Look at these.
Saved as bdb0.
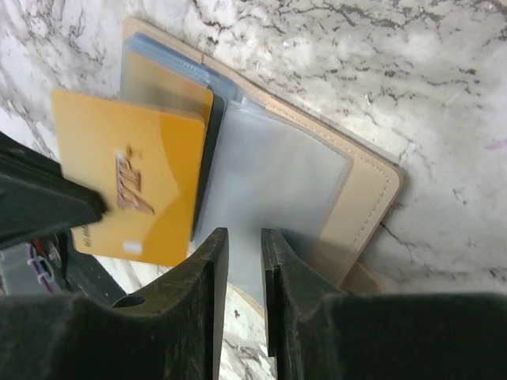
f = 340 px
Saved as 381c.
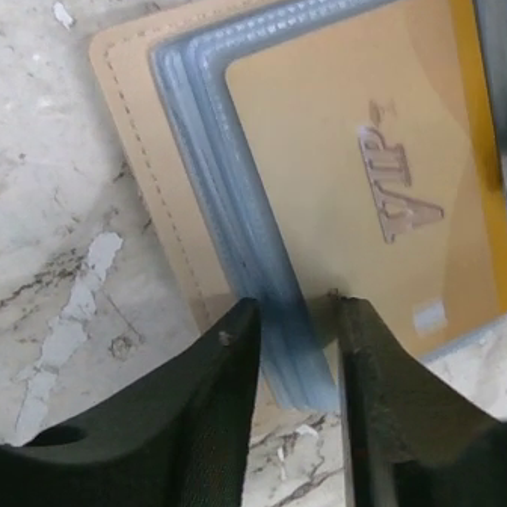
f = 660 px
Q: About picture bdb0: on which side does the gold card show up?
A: left
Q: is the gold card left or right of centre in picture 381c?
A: right
